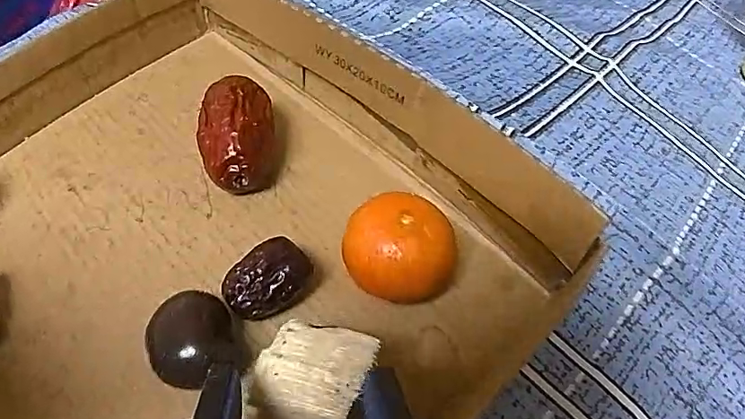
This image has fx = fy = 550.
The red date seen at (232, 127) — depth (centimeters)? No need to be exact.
18 cm
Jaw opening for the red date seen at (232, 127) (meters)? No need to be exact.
0.03 m
